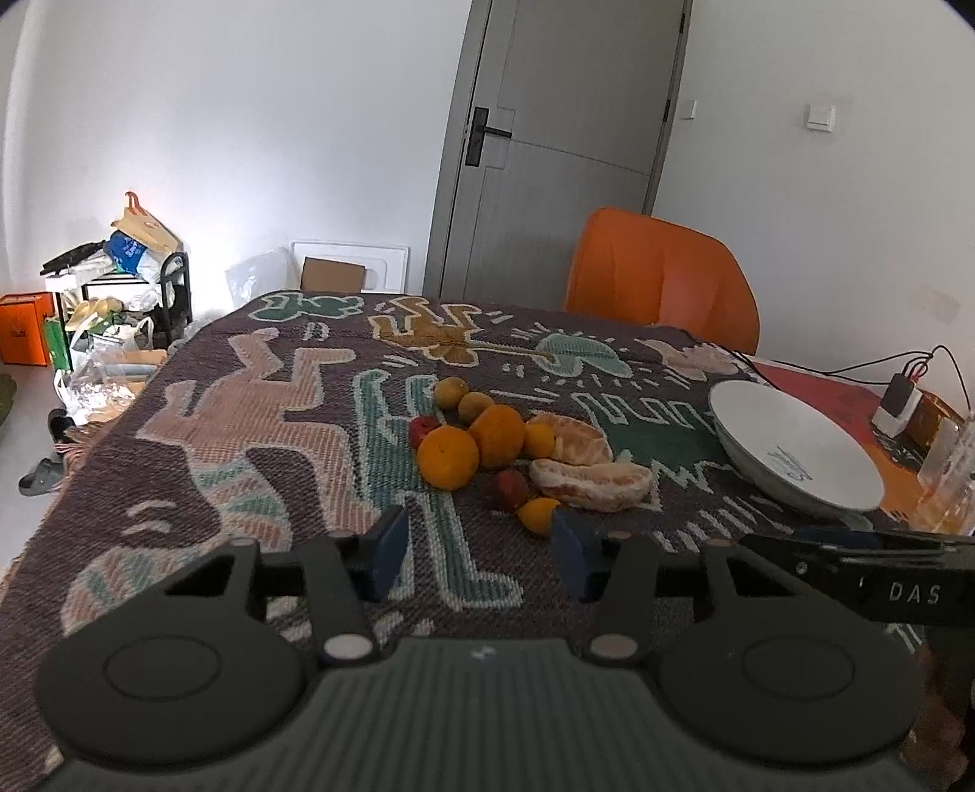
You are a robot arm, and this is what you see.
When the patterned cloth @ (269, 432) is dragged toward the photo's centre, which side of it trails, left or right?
Left.

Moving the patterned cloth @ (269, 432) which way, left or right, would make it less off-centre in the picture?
Right.

